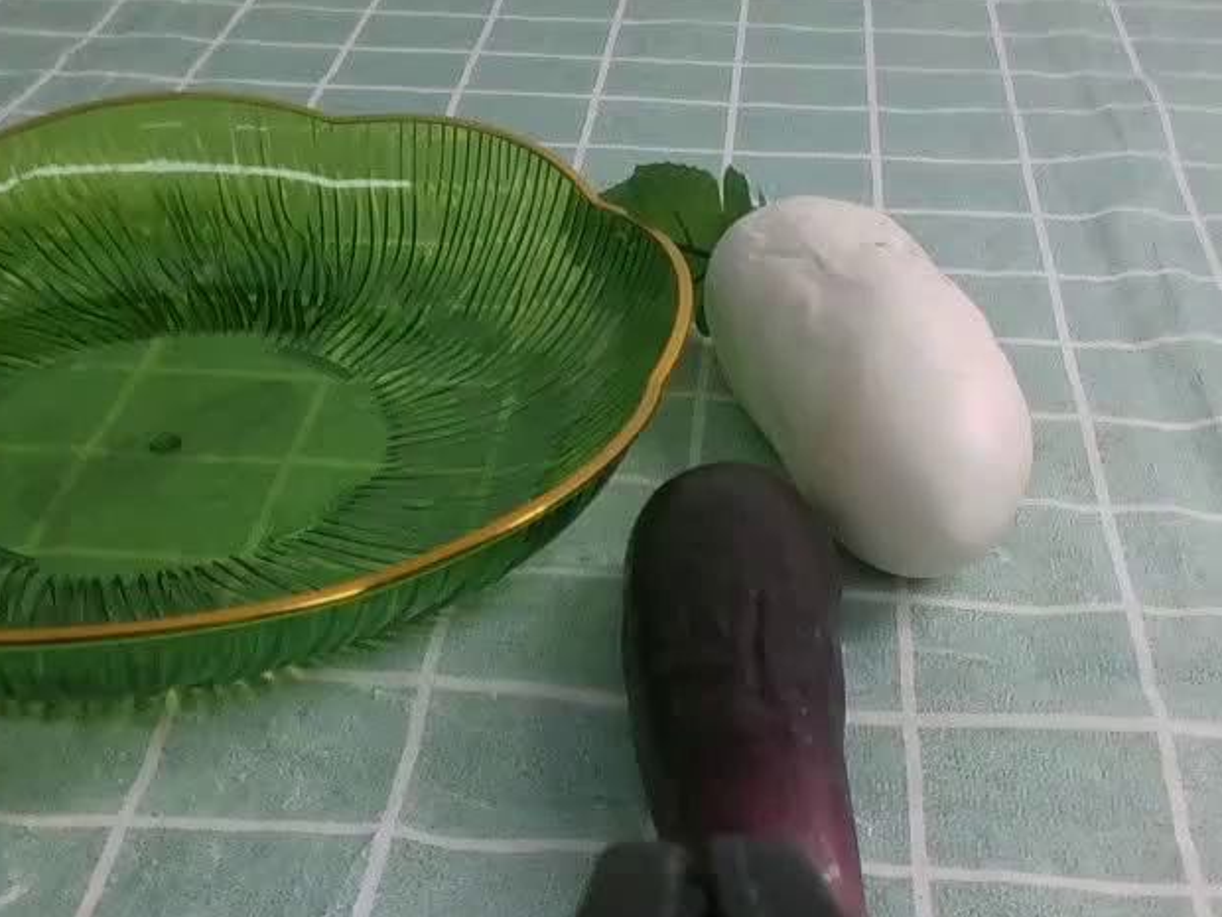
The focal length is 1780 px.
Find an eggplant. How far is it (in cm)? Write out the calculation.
Position in the image: (736, 655)
Edges: (632, 711), (845, 699)
Size in pixels = sqrt((845 - 632)^2 + (711 - 699)^2) = 213 px
True size: about 3.8 cm
Distance from the camera = focal length * true size / size in pixels = 1780 * 3.8 / 213 = 31.8 cm
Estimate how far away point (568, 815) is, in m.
0.33
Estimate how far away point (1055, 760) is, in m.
0.34
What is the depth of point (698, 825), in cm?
29.0
